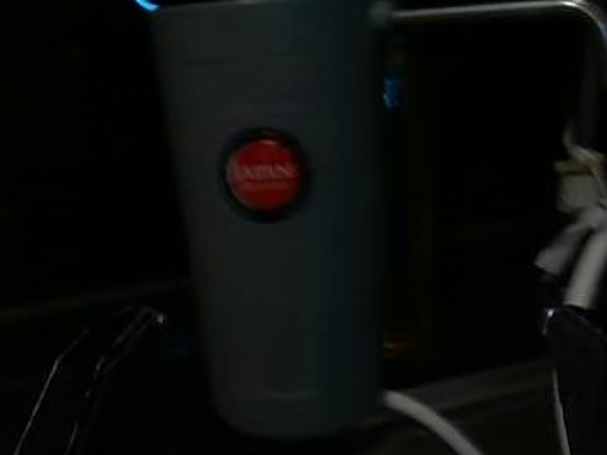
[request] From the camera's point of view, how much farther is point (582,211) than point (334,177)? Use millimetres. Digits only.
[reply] 143
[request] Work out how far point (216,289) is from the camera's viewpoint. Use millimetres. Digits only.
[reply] 382
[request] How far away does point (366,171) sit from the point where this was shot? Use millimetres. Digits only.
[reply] 365
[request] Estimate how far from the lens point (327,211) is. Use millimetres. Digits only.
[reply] 357
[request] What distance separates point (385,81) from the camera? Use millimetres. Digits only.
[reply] 369
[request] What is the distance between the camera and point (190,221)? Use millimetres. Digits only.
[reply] 379
